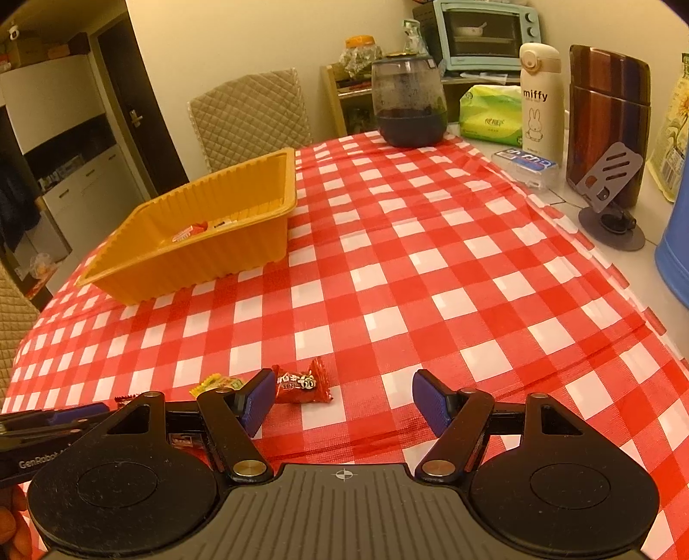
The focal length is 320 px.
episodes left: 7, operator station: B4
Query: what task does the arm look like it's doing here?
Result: It looks like it's picking up wrapped candies from the table and putting them in the yellow basket.
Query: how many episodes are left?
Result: There are 7 episodes left.
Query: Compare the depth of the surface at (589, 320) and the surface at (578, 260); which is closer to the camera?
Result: the surface at (589, 320)
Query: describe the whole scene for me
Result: A black gripper reaches over a table with a red and white checkered cloth, with a few small wrapped items near its left jaw. A yellow plastic basket sits further back on the left. Behind it are a quilted chair, a glass jar with dark contents, a light blue toaster oven and a white miffy bottle.
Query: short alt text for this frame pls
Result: Gripper over a red checkered table
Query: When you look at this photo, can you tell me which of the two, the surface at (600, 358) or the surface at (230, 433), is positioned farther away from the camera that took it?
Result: the surface at (600, 358)
